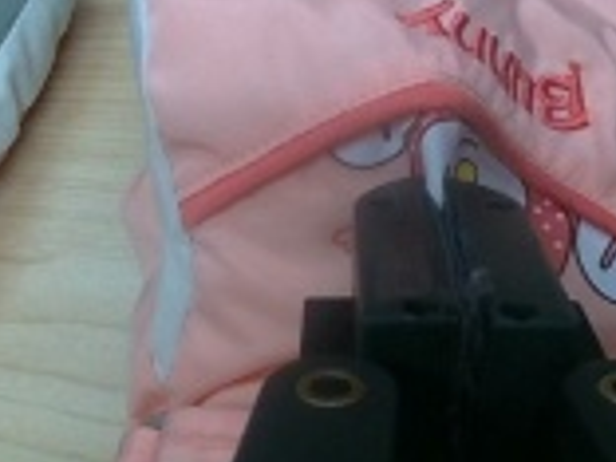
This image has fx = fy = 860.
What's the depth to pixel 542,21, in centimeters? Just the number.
12.5

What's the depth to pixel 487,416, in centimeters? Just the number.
7.8

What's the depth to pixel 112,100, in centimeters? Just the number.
22.9

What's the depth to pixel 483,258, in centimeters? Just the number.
8.7

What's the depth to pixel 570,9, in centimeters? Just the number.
12.7

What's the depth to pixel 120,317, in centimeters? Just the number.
19.7

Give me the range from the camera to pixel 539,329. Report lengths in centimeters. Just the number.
7.6

